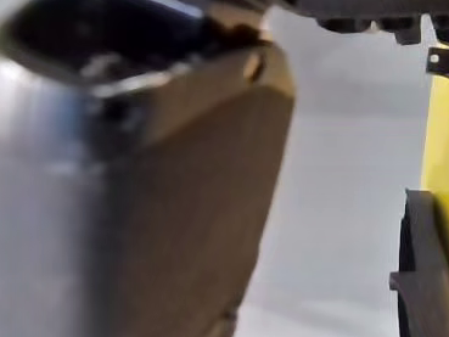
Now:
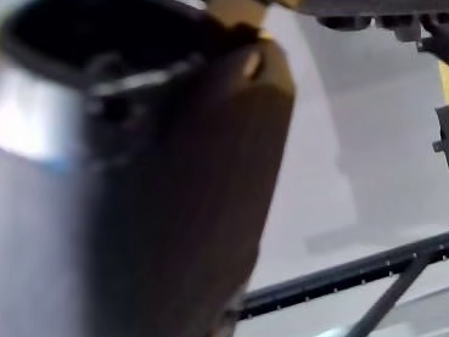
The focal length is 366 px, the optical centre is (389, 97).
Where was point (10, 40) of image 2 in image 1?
on the gripper
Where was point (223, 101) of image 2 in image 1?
on the gripper
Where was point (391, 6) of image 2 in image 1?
on the gripper
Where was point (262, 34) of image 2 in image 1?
on the gripper
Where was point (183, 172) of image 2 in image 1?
on the gripper
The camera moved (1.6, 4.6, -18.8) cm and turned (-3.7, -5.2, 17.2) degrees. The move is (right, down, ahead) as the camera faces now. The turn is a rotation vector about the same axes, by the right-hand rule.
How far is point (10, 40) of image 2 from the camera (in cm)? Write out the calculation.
Same point in image 1: it moves with the camera, so can't triangulate
Depth by eye: about 3.5 cm
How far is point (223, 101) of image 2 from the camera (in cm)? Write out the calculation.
Same point in image 1: it moves with the camera, so can't triangulate
Depth by eye: about 4.8 cm
